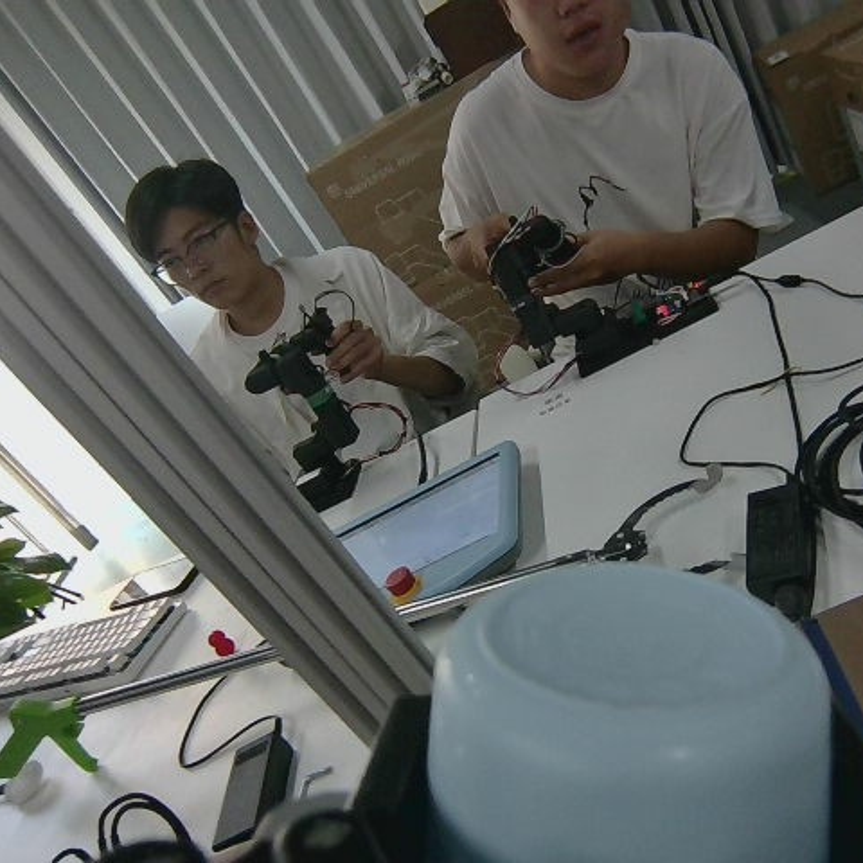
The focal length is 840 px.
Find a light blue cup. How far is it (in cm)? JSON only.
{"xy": [630, 711], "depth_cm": 10.3}
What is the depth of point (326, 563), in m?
0.45
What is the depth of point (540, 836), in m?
0.10
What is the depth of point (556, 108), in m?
1.31
